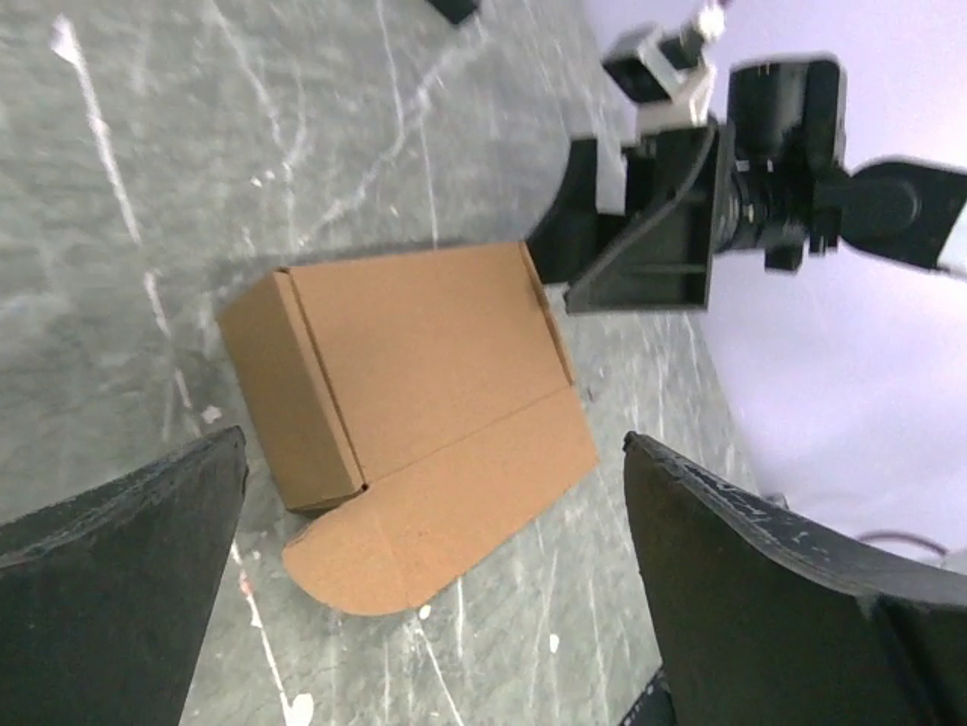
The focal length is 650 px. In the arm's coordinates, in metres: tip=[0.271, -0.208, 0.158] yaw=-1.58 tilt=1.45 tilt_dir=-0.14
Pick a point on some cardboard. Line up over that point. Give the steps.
Cardboard: pixel (401, 356)
Going straight down, the gripper lands at: (154, 545)
Offset right in the image: about 0.065 m
Offset up in the image: about 0.086 m
Image right, in the arm's axes = (cos(yaw), sin(yaw)) = (cos(-1.58), sin(-1.58)) = (-0.009, -1.000)
Image up, in the arm's axes = (-sin(yaw), cos(yaw)) = (1.000, -0.009)
Move = offset right * image right + offset up * image up = 0.065 * (-0.009, -1.000) + 0.086 * (1.000, -0.009) = (0.085, -0.066) m
Target = tip + move = (0.271, -0.208) + (0.085, -0.066) = (0.356, -0.274) m
Length of the move = sqrt(0.085^2 + (-0.066)^2) = 0.108 m
Lined up to begin with (within 0.02 m)? 0.108 >= 0.02, so no
